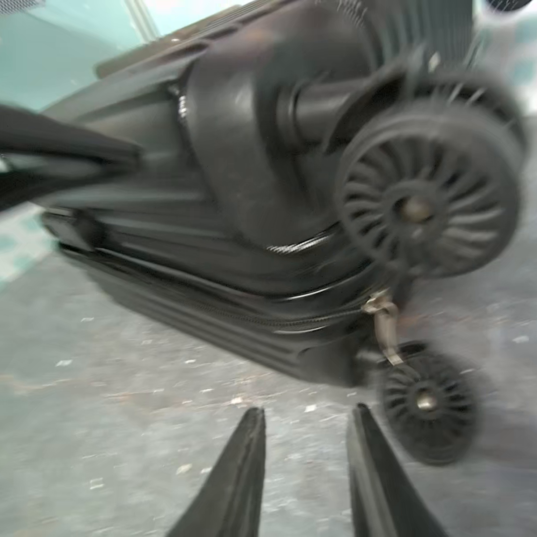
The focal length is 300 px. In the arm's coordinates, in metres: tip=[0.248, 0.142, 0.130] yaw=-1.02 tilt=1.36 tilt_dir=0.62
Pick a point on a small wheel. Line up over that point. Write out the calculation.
Small wheel: at (426, 394)
Where the gripper would land: (370, 532)
Offset right in the picture ≈ 0.047 m
Offset up in the picture ≈ 0.056 m
Picture right, in the arm's axes = (cos(yaw), sin(yaw)) = (cos(-1.02), sin(-1.02)) = (0.523, -0.852)
Picture up, in the arm's axes = (-sin(yaw), cos(yaw)) = (0.852, 0.523)
Move = offset right * picture right + offset up * picture up = 0.047 * (0.523, -0.852) + 0.056 * (0.852, 0.523) = (0.072, -0.011) m
Target = tip + move = (0.248, 0.142) + (0.072, -0.011) = (0.320, 0.131) m
Length of the move = sqrt(0.072^2 + (-0.011)^2) = 0.073 m
Already lined up (within 0.02 m)? 0.073 >= 0.02, so no
